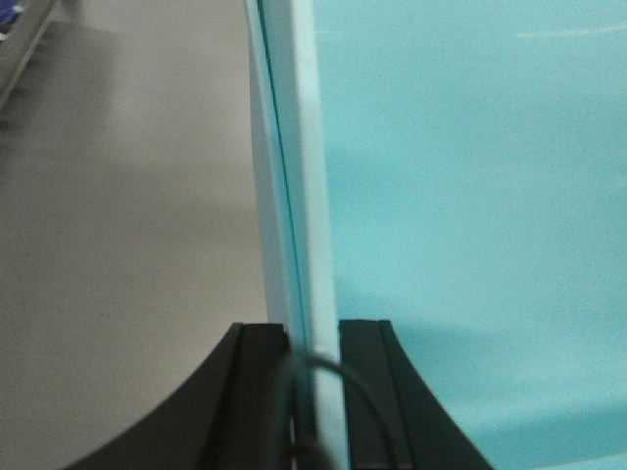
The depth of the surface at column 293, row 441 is 8.8 cm.
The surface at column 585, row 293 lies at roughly 20.0 cm from the camera.
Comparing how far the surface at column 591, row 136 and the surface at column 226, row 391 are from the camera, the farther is the surface at column 591, row 136.
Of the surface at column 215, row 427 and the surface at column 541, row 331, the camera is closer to the surface at column 215, row 427.
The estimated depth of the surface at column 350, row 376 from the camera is 7.8 cm.
